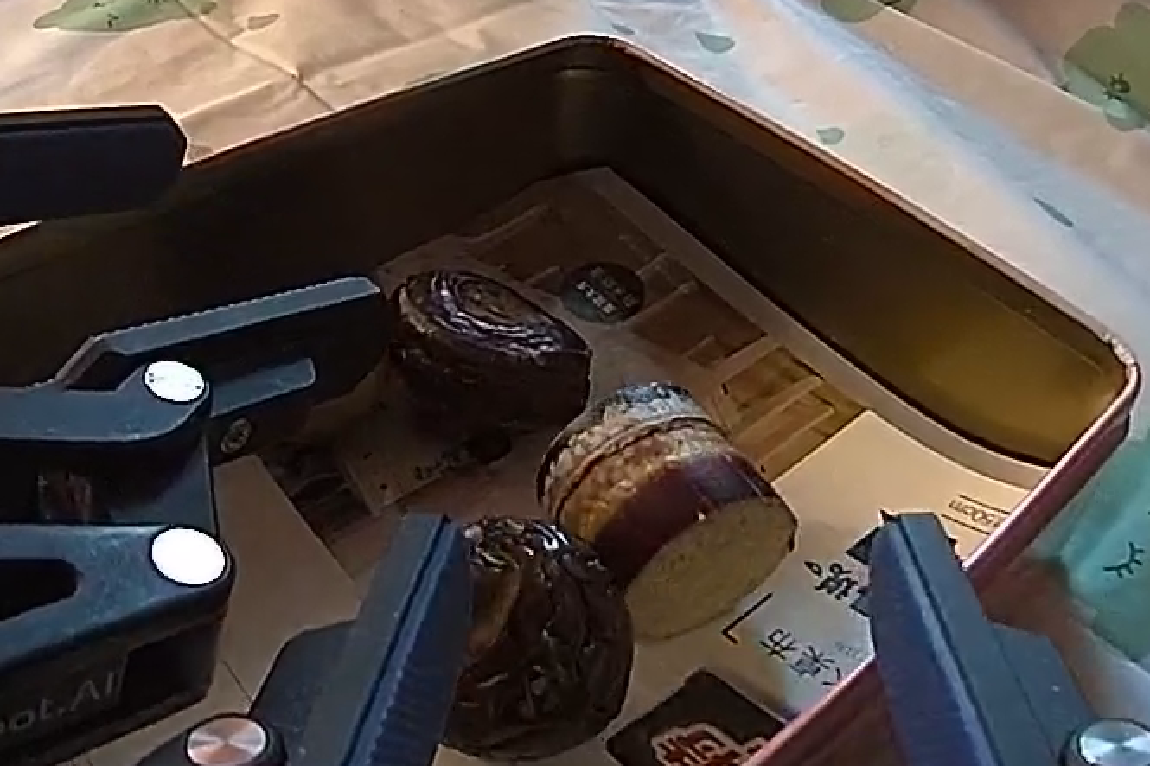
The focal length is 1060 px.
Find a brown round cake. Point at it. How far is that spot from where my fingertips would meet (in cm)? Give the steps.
Where the fingertips would meet: at (671, 555), depth ≈ 12.9 cm
Brown round cake: at (645, 479), depth ≈ 15.7 cm
Ahead = object depth − fingertip depth = 15.7 − 12.9 = 2.8 cm
Right of the fingertips ≈ -0.4 cm
Down from the fingertips ≈ -0.4 cm
Straight-line distance = √(ahead² + right² + down²) = √(2.8² + (-0.4)² + (-0.4)²) = 2.9 cm
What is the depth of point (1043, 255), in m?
0.26
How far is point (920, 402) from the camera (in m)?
0.22
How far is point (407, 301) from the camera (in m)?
0.19
